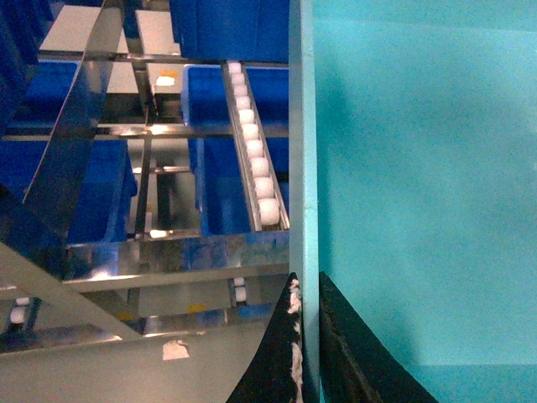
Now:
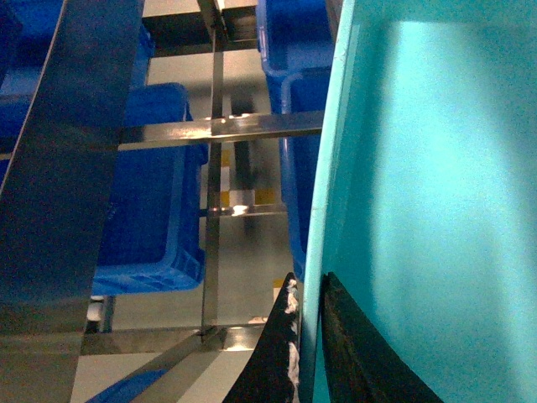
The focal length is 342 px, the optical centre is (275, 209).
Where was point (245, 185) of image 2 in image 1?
[164, 227]
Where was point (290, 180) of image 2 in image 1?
[202, 196]
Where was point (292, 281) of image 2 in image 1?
on the gripper
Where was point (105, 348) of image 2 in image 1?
[27, 343]
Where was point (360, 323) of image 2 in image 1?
on the gripper
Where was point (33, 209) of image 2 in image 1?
[62, 143]
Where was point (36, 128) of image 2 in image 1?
[67, 108]
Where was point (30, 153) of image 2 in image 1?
[64, 117]
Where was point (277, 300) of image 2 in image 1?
on the gripper
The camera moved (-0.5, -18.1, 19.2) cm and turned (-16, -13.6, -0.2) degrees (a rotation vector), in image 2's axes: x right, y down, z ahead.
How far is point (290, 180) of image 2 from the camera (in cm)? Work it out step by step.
In image 1: (202, 196)
Lens distortion: small
With the camera's turn undone = (202, 196) rotated by (16, 13.6, 0.2) degrees = (283, 98)
Disparity in y = 98 - 180 = -82 px
Pixels from centre = 98 - 209 = -111 px
Depth = (focal length × move down - pixels from centre × move ahead) / disparity = (342 × (-18.1) - (-111) × 19.2) / (-82) = (-6190.2 - (-2131.2)) / (-82) = -4059 / (-82) = 49.5 cm
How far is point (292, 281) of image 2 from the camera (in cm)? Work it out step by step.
In image 1: it moves with the camera, so can't triangulate
Depth ≈ 8.9 cm
